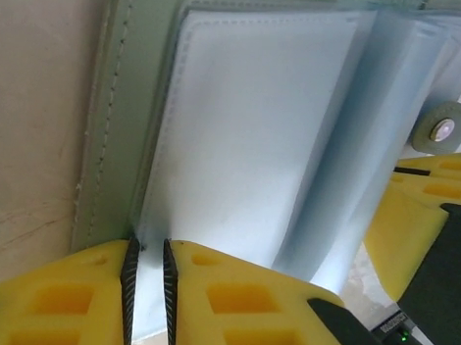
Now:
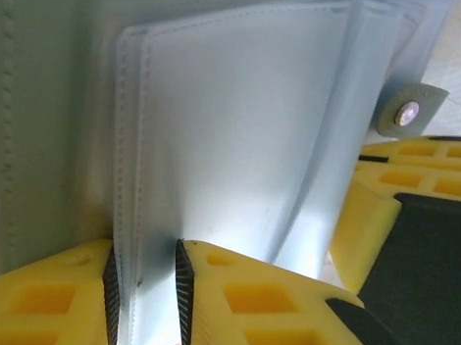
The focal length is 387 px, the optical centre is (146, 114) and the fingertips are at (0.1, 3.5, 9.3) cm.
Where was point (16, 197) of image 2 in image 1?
[101, 189]
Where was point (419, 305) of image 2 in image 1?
out of view
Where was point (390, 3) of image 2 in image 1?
[439, 25]
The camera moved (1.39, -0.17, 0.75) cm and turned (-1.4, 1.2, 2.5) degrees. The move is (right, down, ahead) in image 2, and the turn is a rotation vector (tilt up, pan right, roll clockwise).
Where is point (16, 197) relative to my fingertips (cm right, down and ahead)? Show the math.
Match in image 1: (101, 189)
Lens distortion: small
Without the rotation = (101, 189) rotated by (1.4, -1.2, -2.5) degrees = (96, 181)
Parallax in x = 96 - 16 = 80 px
Pixels from centre = 96 - 146 = -50 px
Depth = (focal length × move right - pixels from centre × move ahead) / parallax = (387 × 1.39 - (-50) × 0.75) / 80 = (537.93 - (-37.5)) / 80 = 575.43 / 80 = 7.2 cm
Right of the camera = (x - centre x) × depth / focal length = (16 - 146) × 7.2 / 387 = -2.4 cm
Down from the camera = (y - centre y) × depth / focal length = (197 - 114) × 7.2 / 387 = 1.5 cm
Offset = (right, down, depth) - fingertips = (-2.4, 1.5, 7.2) - (0.1, 3.5, 9.3) = (-2.5, -2.0, -2.1) cm
Between the fingers? no
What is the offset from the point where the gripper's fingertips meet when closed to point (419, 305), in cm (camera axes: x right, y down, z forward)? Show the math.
Match in image 1: out of view, so can't triangulate
Depth ≈ 9.8 cm
Right of the camera = (x - centre x) × depth / focal length = (419 - 146) × 9.8 / 387 = 6.9 cm
Down from the camera = (y - centre y) × depth / focal length = (305 - 114) × 9.8 / 387 = 4.8 cm
Offset = (right, down, depth) - fingertips = (6.9, 4.8, 9.8) - (0.1, 3.5, 9.3) = (6.8, 1.3, 0.5) cm
Between the fingers? no
